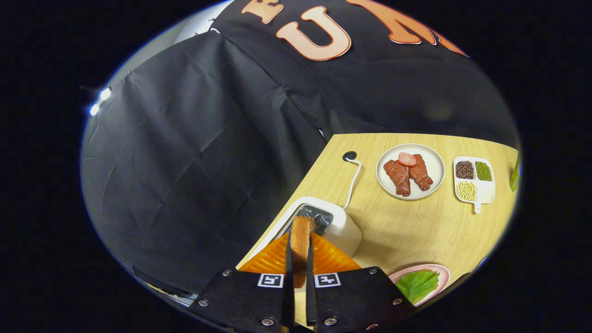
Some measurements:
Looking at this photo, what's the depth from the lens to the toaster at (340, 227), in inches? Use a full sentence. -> Relative to the camera, the toaster at (340, 227) sits at a depth of 8.1 in.
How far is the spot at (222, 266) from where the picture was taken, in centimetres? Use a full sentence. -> From the lens, the spot at (222, 266) is about 69.8 cm away.
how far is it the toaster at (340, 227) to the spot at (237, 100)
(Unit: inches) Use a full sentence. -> The distance separating the toaster at (340, 227) and the spot at (237, 100) is roughly 34.6 in.
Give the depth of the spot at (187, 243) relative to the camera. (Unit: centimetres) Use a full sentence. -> From where the picture was taken, the spot at (187, 243) is about 58.9 cm away.
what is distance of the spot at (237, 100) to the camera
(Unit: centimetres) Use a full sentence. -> The distance between the lens and the spot at (237, 100) is 72.5 cm.
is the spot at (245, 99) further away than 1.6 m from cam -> No.
